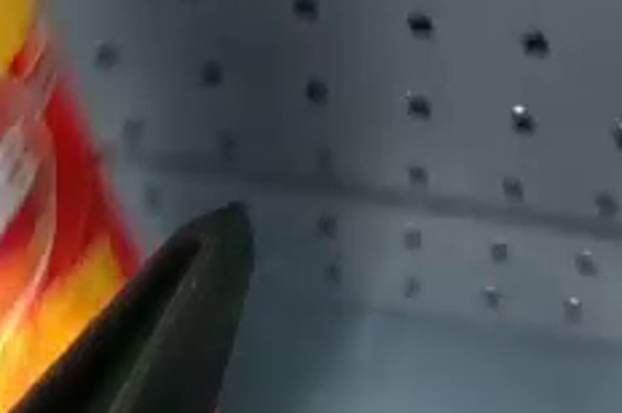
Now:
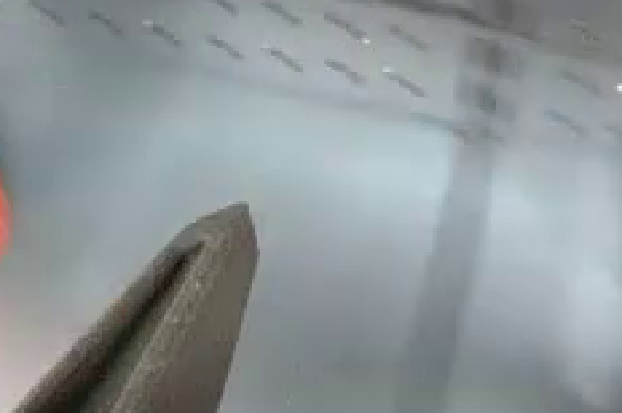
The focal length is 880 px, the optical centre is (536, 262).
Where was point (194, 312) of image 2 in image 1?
on the gripper
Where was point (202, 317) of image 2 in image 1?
on the gripper
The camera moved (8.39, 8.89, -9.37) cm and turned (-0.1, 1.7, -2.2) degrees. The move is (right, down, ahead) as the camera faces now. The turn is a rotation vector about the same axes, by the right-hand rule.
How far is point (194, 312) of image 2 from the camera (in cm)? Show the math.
Same point in image 1: it moves with the camera, so can't triangulate
Depth by eye ≈ 9.6 cm
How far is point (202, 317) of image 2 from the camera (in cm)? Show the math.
Same point in image 1: it moves with the camera, so can't triangulate
Depth by eye ≈ 9.8 cm
